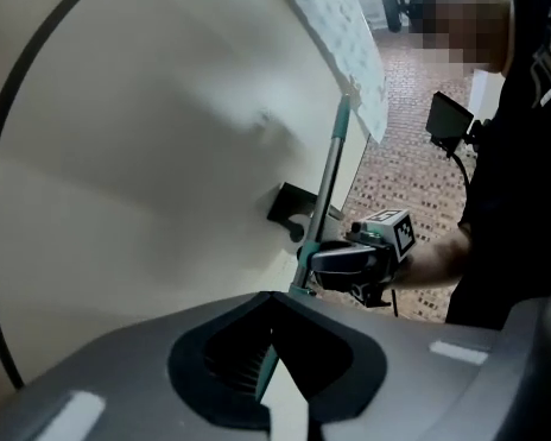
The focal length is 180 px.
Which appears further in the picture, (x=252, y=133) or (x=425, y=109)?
(x=425, y=109)

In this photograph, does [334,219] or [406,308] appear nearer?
[334,219]

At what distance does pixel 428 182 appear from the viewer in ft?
5.414

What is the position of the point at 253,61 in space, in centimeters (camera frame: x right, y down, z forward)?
(-3.7, -27.9, 24.2)

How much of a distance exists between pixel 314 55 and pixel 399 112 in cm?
254.7

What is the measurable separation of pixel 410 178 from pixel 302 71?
211.7 cm

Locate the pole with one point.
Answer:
(323, 186)

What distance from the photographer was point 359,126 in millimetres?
594

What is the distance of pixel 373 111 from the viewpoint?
23.41 inches

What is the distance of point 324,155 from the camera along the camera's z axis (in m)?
0.484

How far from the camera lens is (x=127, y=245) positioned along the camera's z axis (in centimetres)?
21.9

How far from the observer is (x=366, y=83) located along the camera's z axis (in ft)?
1.686

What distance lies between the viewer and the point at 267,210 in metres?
0.404

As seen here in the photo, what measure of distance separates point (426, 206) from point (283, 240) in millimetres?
2009

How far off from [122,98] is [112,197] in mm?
132

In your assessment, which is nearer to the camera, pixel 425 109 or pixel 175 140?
pixel 175 140

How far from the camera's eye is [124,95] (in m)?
0.150

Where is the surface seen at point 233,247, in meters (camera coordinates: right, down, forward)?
(-0.089, 0.059, 0.371)
